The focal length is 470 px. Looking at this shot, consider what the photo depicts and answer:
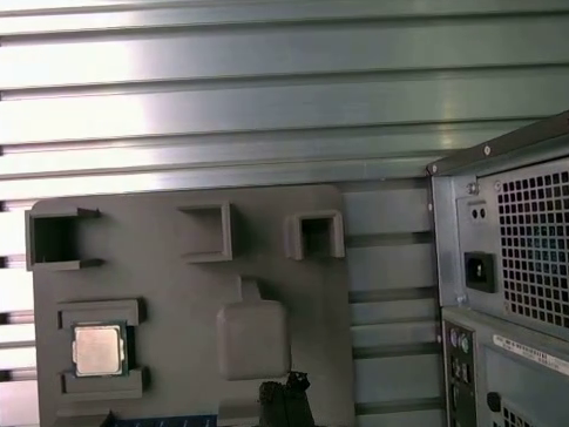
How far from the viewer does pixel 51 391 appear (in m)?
0.308

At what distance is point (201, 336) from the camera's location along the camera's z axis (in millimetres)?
320

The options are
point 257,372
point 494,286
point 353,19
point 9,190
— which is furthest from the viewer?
point 353,19

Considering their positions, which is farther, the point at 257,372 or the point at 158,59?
the point at 158,59

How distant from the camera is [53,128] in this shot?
32.5 cm

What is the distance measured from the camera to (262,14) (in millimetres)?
341

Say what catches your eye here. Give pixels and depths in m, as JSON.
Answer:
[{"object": "cpu", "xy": [100, 351], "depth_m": 0.301}]

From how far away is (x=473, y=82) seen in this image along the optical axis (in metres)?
0.351

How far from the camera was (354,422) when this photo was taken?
13.01 inches

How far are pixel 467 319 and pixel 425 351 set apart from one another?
56 mm

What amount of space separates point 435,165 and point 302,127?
0.097m

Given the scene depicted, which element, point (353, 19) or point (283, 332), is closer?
point (283, 332)

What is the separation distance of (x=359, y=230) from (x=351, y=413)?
0.129 m

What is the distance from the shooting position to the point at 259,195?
33.1 centimetres

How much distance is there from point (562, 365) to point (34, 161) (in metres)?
0.338

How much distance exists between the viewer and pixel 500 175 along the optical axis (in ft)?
0.902

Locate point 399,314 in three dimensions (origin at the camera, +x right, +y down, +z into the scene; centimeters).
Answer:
(8.2, 7.3, 33.9)

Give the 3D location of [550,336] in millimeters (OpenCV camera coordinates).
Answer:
(130, 60, 234)
